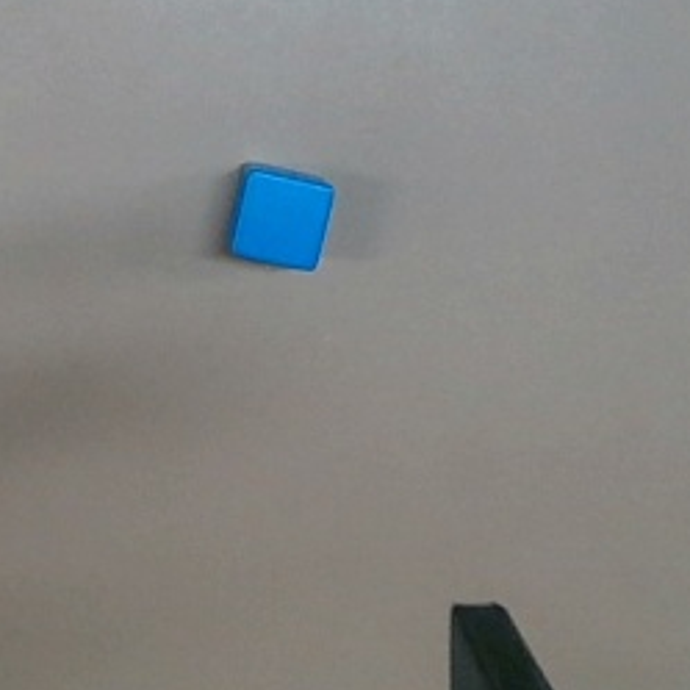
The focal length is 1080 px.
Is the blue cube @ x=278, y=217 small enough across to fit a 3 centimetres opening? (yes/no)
No.
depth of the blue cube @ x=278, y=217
60.0 centimetres from the camera.
